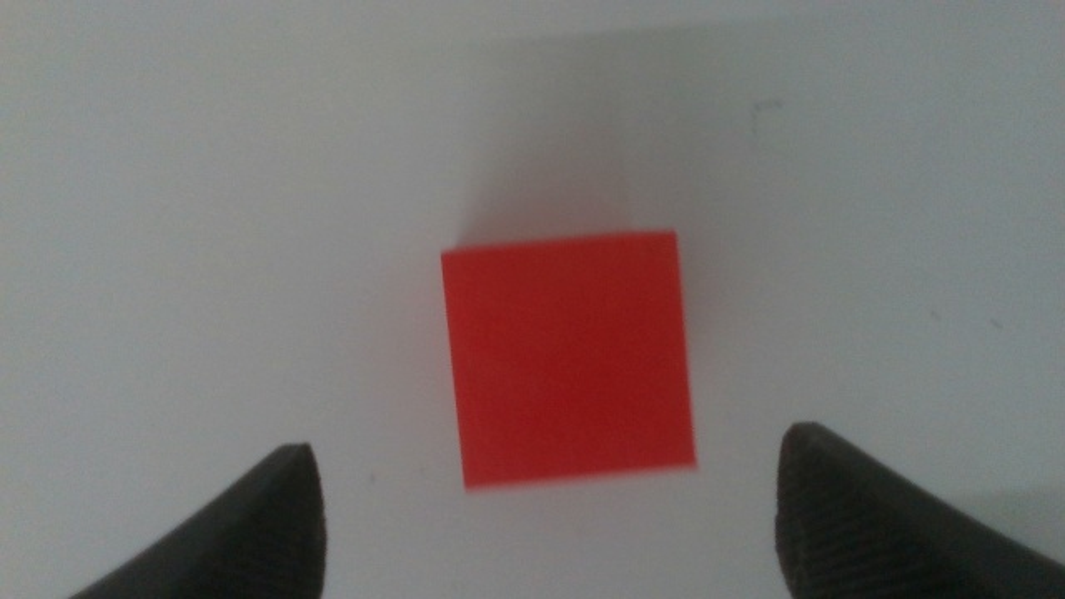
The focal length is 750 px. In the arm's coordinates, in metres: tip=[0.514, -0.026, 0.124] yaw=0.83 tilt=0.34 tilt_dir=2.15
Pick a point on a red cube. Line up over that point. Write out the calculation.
Red cube: pixel (563, 305)
Going straight down, the gripper lands at: (536, 441)
Offset right in the picture: about 0.006 m
Offset up in the picture: about 0.029 m
Picture right, in the arm's axes = (cos(yaw), sin(yaw)) = (cos(0.83), sin(0.83)) = (0.675, 0.738)
Picture up, in the arm's axes = (-sin(yaw), cos(yaw)) = (-0.738, 0.675)
Move = offset right * picture right + offset up * picture up = 0.006 * (0.675, 0.738) + 0.029 * (-0.738, 0.675) = (-0.017, 0.024) m
Goal = tip + move = (0.514, -0.026) + (-0.017, 0.024) = (0.497, -0.002) m
Distance to move = sqrt((-0.017)^2 + 0.024^2) = 0.029 m
Lined up before moving (within 0.02 m)? 0.029 >= 0.02, so no
